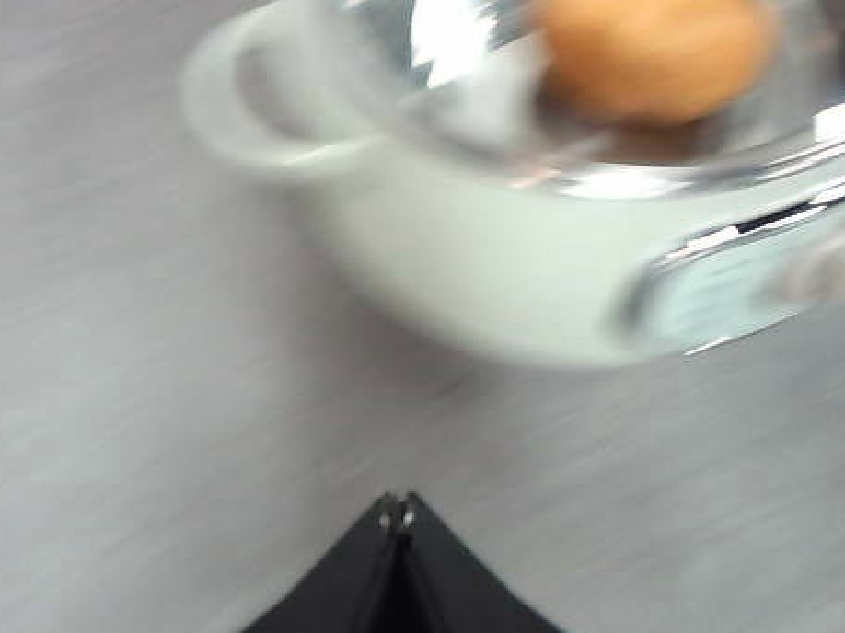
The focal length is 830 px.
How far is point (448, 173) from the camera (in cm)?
24.9
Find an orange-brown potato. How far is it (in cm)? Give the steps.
Location: (661, 30)
Opposite edges: (540, 29), (774, 29)
Size in the image = 774 − 540 = 234 px
Real size ≈ 8.7 cm
Depth = focal length × real size / size in the image = 830 × 8.7 / 234 = 30.9 cm
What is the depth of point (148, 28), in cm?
47.0
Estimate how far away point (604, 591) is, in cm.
32.3
